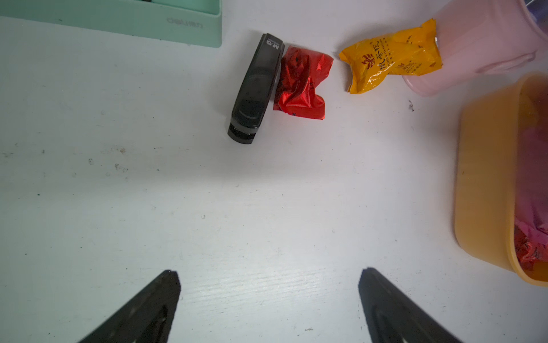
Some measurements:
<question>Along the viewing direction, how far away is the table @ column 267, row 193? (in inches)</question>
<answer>8.6 inches</answer>
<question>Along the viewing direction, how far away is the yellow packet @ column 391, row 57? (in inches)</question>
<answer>8.5 inches</answer>
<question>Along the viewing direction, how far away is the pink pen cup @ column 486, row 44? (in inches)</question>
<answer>7.6 inches</answer>
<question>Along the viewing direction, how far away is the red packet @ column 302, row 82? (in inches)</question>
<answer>7.7 inches</answer>
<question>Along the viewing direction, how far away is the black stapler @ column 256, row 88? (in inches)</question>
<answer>7.1 inches</answer>
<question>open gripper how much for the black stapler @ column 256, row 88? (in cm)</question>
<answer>2.9 centimetres</answer>
